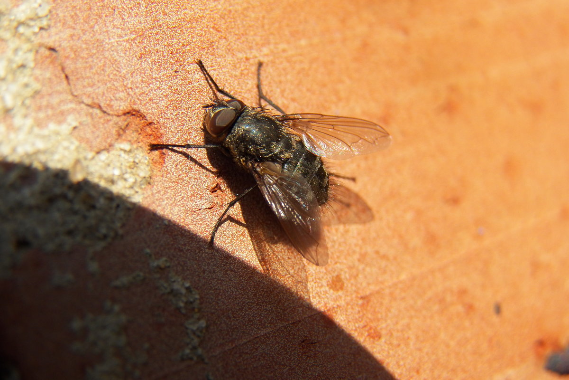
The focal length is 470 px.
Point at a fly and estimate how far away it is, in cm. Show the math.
Location: (285, 157)
Edge pixels: (198, 63), (333, 192)
Apparent size = √((333 - 198)² + (192 - 63)²) = 187 px
Actual size ≈ 1.1 cm
Depth = focal length × actual size / apparent size = 470 × 1.1 / 187 = 2.8 cm
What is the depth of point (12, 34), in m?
0.021
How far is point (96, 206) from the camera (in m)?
0.020
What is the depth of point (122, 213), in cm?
2.1
